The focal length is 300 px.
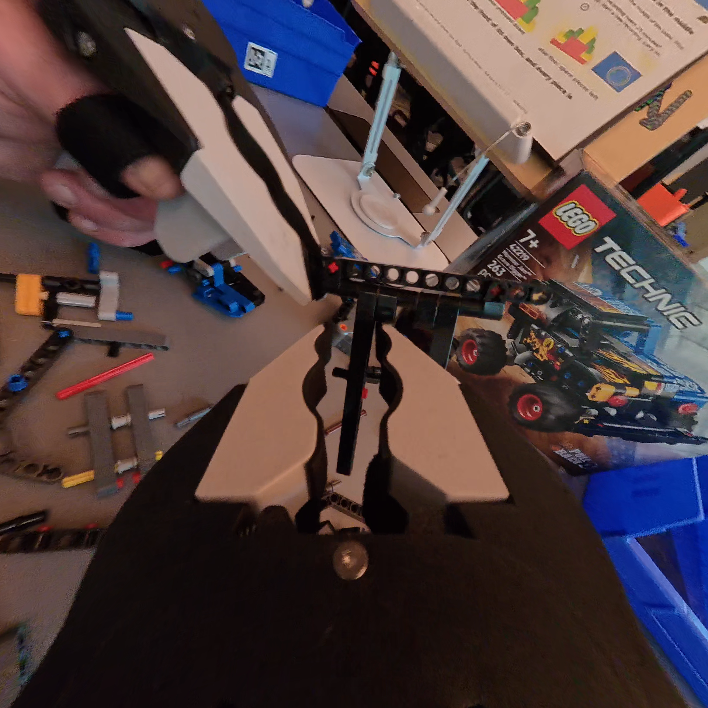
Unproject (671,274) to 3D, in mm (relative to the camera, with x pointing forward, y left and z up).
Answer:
(190, -203, 51)

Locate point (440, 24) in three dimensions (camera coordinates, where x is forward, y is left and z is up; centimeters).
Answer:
(26.4, -7.7, 29.3)

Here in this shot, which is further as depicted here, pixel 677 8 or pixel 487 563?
pixel 677 8

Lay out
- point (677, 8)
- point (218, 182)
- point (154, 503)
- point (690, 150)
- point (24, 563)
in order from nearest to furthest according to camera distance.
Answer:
1. point (154, 503)
2. point (218, 182)
3. point (24, 563)
4. point (677, 8)
5. point (690, 150)

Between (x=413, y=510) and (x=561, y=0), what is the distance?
1.360ft

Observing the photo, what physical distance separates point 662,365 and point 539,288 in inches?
7.52

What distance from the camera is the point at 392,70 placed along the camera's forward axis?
316 mm

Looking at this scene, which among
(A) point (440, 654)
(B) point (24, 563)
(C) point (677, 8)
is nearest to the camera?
(A) point (440, 654)

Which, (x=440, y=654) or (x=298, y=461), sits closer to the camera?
(x=440, y=654)

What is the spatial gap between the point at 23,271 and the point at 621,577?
507 mm

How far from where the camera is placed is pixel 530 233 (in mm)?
210

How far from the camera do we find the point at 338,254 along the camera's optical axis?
1.014ft

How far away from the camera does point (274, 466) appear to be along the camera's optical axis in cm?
6.9

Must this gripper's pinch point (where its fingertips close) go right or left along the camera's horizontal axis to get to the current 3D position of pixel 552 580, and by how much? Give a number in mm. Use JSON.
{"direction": "right", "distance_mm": 33}

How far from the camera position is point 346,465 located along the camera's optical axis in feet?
0.487

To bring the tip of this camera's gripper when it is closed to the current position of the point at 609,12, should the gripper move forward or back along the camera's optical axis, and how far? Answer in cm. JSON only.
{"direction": "forward", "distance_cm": 9.3}

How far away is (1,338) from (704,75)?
524 mm

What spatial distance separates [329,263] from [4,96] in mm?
131

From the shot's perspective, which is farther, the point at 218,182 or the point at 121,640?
the point at 218,182

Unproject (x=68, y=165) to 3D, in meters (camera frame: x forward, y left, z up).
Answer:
(0.141, 0.135, 0.089)

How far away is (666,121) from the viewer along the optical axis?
24.2cm

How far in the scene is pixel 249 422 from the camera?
0.080m

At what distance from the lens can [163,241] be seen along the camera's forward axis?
0.443 feet

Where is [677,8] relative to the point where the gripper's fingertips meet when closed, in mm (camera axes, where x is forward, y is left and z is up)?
(87, -260, 263)

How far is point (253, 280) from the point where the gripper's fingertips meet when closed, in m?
0.146

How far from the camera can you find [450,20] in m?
0.264

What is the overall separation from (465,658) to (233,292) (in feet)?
0.763
